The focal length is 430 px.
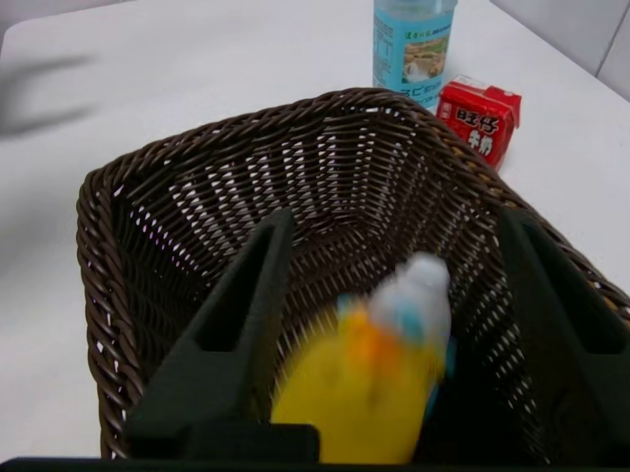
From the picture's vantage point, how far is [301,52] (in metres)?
0.51

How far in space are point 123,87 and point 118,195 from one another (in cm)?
31.4

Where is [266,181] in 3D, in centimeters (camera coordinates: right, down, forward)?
(-3.0, -3.5, 27.7)

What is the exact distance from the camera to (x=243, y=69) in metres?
0.49

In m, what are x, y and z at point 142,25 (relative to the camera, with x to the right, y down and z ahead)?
(-0.218, -0.269, 0.568)

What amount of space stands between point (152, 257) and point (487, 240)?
0.18m

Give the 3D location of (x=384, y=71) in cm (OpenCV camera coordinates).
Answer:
(5.8, -13.6, 35.1)

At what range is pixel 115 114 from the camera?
45.0 centimetres

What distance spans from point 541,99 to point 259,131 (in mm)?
350

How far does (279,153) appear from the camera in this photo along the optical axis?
26.9 cm

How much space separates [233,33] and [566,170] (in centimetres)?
41.9

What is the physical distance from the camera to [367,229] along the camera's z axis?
1.041 feet

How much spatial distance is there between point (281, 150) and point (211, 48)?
0.32 m

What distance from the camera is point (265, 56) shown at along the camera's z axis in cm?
50.9

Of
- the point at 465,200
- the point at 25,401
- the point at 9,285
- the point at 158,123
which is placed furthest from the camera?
the point at 158,123

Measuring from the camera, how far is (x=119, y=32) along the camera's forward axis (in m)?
0.56

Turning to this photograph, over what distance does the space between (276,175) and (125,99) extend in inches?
10.78

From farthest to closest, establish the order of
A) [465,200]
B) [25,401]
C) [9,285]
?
[9,285] → [25,401] → [465,200]

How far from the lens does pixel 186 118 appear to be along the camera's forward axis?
439mm

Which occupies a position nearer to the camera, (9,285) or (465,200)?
(465,200)

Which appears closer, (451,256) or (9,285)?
(451,256)

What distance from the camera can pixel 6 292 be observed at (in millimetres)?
320

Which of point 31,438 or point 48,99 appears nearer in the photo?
point 31,438
